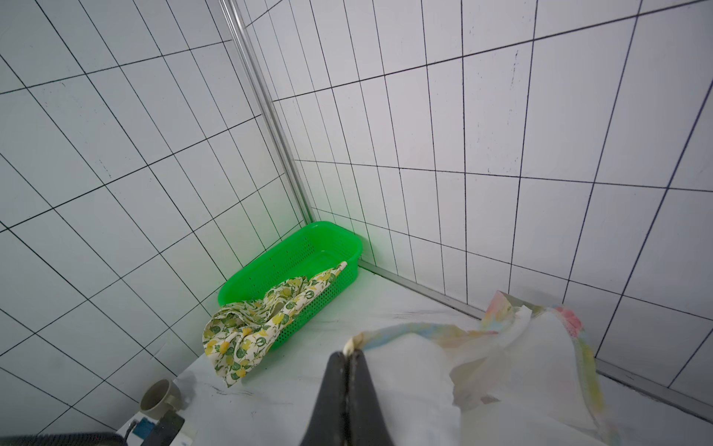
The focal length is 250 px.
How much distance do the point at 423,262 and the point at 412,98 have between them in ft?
1.141

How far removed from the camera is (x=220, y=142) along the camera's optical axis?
0.639 meters

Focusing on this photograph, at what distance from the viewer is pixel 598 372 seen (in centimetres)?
40.2

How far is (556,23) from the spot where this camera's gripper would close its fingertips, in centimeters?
37.2

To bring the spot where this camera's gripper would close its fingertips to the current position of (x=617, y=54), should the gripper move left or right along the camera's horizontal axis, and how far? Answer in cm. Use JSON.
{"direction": "right", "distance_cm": 26.9}

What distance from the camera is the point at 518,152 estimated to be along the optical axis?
346 millimetres

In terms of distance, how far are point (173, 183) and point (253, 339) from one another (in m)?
0.385

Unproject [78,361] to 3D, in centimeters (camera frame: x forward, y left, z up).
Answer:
(51.4, 55.5, -27.1)

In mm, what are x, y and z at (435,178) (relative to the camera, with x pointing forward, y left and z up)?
(461, -167, 75)

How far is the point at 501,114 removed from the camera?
337mm

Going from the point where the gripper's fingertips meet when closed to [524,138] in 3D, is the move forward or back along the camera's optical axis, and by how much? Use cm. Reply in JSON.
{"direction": "forward", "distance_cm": 23.9}

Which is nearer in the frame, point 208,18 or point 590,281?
point 590,281

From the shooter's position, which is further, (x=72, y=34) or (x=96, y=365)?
(x=96, y=365)

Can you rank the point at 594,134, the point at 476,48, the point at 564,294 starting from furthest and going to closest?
the point at 564,294, the point at 476,48, the point at 594,134

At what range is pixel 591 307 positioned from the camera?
384mm

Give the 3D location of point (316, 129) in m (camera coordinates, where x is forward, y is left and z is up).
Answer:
(0.625, 0.072, 0.217)

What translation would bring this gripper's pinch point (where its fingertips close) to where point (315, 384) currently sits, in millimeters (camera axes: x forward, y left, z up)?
(415, 61, -260)

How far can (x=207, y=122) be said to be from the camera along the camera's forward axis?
61.1 centimetres

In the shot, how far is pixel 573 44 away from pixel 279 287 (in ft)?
2.196

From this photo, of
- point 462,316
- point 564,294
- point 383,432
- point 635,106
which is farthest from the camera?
point 462,316

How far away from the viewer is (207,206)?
643mm

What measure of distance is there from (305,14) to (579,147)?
0.487 m

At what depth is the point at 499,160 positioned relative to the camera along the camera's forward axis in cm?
36.7

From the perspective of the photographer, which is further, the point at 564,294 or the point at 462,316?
the point at 462,316

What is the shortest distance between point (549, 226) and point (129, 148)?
779mm

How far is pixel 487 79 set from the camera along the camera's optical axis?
0.327 metres

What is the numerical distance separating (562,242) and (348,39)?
0.459 metres
